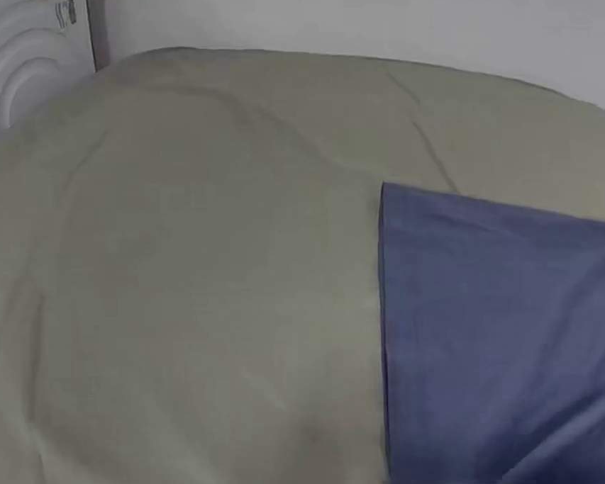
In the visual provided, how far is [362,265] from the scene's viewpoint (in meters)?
0.296

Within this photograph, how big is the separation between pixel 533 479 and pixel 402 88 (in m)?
0.671

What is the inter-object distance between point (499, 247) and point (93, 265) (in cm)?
33.9

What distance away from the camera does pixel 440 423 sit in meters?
0.191

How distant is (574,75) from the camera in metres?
0.864

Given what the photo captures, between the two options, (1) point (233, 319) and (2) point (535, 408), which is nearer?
(2) point (535, 408)

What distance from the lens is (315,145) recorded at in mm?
464

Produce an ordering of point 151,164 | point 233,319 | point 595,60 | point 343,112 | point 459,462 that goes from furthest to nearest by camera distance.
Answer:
point 595,60
point 343,112
point 151,164
point 233,319
point 459,462

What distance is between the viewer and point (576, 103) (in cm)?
80.2

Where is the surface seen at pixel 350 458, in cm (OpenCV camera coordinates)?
(2.1, 10.9, 18.3)

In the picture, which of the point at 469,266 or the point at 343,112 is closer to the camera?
the point at 469,266

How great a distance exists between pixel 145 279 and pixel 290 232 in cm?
12.0

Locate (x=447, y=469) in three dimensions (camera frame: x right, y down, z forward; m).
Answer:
(0.070, 0.114, 0.170)

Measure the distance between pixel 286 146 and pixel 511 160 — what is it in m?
0.271

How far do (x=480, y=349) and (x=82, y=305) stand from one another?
0.950 ft

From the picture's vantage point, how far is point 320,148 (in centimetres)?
45.6

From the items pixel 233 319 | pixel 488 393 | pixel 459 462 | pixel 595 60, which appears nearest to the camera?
pixel 459 462

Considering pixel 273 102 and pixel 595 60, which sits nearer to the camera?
pixel 273 102

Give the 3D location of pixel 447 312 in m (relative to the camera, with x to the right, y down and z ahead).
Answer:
(0.096, 0.046, 0.254)

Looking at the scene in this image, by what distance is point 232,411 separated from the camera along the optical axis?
210 mm

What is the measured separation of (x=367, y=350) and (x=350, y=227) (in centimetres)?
12.5

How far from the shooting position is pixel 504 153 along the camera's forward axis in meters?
0.471

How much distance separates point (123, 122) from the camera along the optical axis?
1.934 feet
